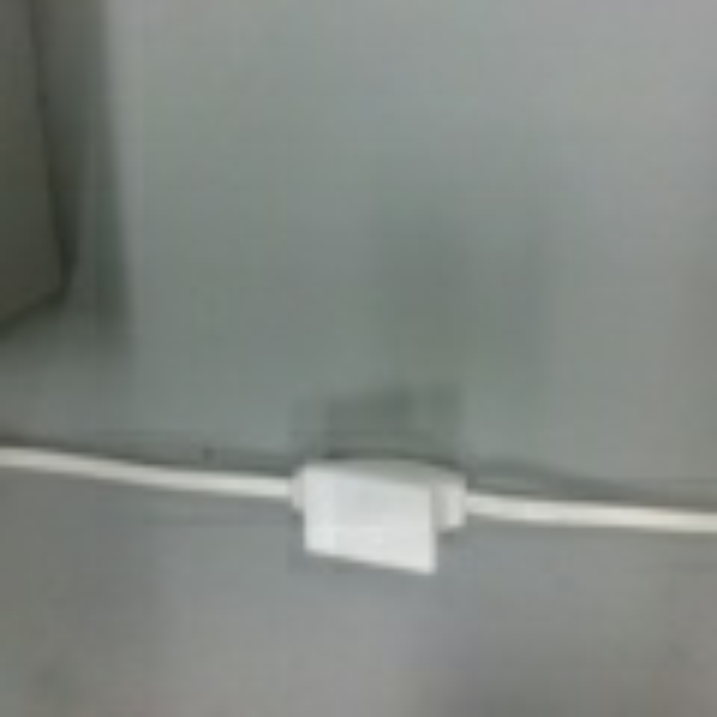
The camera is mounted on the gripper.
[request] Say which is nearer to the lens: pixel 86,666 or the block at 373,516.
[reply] block at 373,516
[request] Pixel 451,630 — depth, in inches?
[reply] 12.8
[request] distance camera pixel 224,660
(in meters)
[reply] 0.341
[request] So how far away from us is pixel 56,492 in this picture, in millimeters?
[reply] 326
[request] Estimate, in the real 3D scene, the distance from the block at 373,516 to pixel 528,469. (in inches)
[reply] 2.2
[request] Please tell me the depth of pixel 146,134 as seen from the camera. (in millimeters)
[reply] 282
